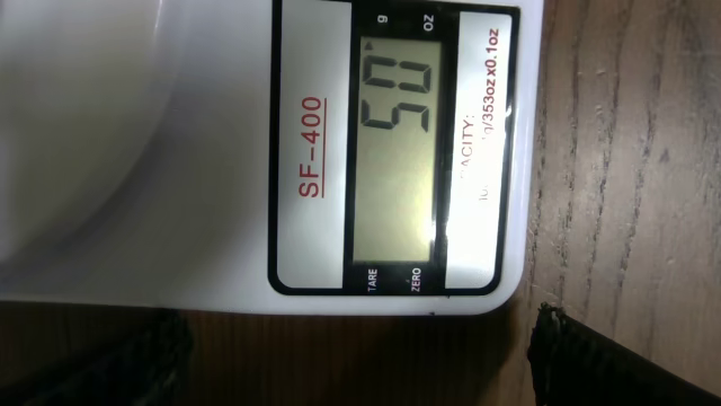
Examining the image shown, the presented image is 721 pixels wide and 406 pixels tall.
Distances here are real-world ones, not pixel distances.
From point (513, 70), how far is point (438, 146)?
0.025 m

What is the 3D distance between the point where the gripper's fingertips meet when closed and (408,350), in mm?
20

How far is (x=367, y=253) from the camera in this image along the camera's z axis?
89 mm

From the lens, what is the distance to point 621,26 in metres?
0.098

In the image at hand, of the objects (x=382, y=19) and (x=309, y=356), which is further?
(x=309, y=356)

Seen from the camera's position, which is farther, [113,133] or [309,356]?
[309,356]

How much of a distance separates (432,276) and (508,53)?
0.057 meters

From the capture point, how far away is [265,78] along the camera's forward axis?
8.4cm

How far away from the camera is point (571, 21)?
3.84 inches

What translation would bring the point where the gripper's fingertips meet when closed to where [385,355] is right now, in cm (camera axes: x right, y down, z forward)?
(0.8, 1.0, 1.1)

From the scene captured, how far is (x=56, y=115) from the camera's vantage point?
7.5 centimetres

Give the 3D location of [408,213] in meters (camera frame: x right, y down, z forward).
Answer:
(0.011, 0.002, 0.088)

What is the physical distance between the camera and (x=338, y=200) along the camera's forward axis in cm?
8.7

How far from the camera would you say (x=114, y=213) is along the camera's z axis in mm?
86

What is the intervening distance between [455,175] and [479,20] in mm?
37

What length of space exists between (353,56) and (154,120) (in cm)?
4.7

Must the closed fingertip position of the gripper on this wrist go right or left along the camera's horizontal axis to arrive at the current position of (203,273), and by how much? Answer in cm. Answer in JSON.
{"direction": "left", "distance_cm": 3.8}

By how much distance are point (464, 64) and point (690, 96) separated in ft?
0.216

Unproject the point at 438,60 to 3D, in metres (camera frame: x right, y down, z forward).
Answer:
(0.018, -0.034, 0.086)

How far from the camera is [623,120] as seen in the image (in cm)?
9.9

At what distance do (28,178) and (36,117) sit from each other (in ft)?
0.042

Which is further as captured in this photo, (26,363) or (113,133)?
(26,363)

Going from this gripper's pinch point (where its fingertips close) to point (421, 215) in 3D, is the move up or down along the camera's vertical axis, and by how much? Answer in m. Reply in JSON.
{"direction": "up", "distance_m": 0.031}

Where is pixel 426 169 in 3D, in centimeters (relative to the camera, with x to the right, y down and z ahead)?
(1.5, -0.8, 8.8)

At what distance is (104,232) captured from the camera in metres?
0.086
